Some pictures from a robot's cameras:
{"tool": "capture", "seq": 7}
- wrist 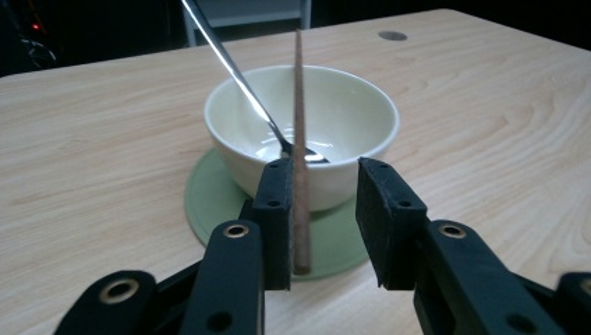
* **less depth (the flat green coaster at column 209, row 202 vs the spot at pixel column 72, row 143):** the flat green coaster at column 209, row 202
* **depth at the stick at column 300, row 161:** 0.130 m
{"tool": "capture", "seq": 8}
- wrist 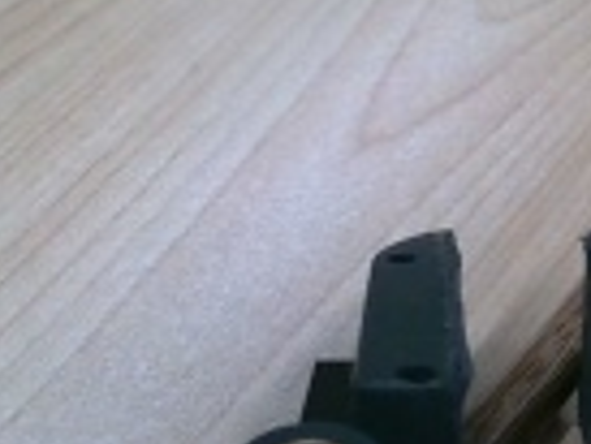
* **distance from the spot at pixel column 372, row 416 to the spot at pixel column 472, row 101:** 0.075 m
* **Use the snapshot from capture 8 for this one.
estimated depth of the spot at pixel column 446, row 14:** 0.146 m
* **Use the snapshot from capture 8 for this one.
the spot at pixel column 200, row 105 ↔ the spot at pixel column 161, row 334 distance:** 0.036 m
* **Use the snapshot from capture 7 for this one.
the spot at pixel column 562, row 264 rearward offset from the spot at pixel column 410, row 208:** 0.121 m
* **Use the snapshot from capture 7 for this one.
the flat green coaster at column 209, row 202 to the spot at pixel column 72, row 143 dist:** 0.150 m
